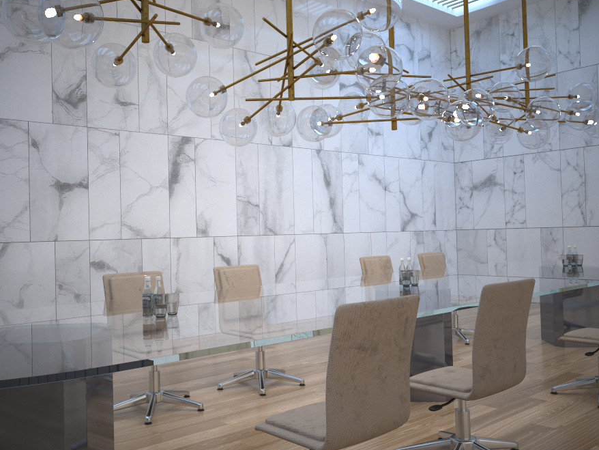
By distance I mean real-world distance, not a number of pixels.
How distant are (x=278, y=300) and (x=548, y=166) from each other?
7.50 meters

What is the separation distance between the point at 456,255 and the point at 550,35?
408 cm

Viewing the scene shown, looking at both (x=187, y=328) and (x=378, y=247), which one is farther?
(x=378, y=247)

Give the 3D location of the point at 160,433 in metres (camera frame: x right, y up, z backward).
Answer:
(-0.90, -1.34, -3.91)

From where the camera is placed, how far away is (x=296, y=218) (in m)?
8.66

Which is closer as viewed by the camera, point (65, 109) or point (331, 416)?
point (331, 416)

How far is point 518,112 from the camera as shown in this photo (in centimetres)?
1033

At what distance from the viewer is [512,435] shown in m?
3.71

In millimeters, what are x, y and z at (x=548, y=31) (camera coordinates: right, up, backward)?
(4080, 3168, -9932)

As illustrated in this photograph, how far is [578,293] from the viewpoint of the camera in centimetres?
636

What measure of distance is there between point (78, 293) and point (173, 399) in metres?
2.65

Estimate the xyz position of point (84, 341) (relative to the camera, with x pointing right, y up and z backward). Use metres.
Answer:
(-0.91, -0.49, -2.55)

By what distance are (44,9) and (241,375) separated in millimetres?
3331

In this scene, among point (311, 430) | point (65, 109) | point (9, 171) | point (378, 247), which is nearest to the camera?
point (311, 430)

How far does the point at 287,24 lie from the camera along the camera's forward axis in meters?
3.99

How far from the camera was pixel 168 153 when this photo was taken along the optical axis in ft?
24.0

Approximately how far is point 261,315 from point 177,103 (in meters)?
4.84

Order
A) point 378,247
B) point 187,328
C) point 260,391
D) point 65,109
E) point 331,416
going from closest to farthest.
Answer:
point 331,416 < point 187,328 < point 260,391 < point 65,109 < point 378,247

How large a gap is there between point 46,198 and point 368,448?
14.6 feet

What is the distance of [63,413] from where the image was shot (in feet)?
8.58

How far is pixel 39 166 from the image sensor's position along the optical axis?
631 centimetres

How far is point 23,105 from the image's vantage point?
245 inches

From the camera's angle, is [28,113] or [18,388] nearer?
[18,388]
